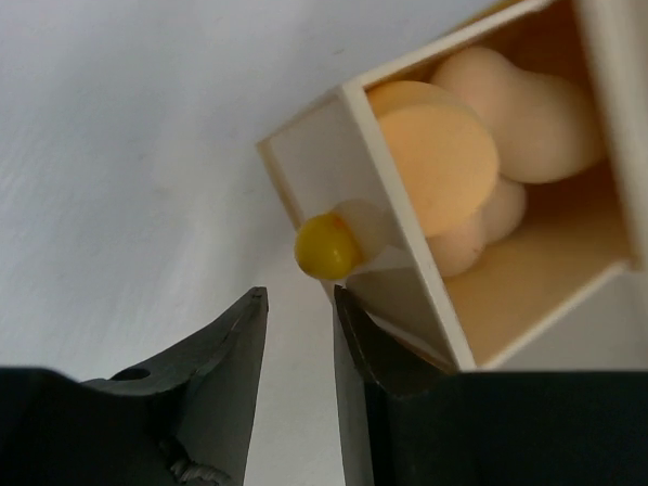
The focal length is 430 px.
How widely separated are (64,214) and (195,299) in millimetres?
74

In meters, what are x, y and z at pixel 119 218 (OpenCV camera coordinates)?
(-0.099, -0.012, 0.204)

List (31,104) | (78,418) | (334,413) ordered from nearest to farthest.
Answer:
(78,418)
(31,104)
(334,413)

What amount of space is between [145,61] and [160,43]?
1.2 centimetres

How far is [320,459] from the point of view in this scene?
0.26 metres

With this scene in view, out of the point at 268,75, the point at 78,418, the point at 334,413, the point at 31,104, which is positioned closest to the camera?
the point at 78,418

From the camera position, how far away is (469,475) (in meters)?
0.04

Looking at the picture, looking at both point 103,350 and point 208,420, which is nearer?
point 208,420

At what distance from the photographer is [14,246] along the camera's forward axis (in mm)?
188

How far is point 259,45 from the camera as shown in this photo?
0.733ft

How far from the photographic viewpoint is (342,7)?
0.785ft

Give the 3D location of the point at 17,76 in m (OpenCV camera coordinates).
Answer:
(-0.135, -0.073, 0.184)

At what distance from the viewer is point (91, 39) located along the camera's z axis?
19.4 cm

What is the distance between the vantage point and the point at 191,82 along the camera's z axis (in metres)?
0.21

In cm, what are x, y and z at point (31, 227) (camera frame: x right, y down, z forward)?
(-13.4, -0.7, 19.0)

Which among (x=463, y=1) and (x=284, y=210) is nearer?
(x=284, y=210)

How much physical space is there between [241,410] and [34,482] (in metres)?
0.08

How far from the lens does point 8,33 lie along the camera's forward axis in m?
0.18

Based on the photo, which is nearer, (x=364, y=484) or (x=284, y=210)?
(x=364, y=484)

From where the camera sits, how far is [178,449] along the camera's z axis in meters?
0.06

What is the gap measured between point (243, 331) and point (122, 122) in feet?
0.47

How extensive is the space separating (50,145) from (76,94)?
26mm

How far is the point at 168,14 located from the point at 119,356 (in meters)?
0.17
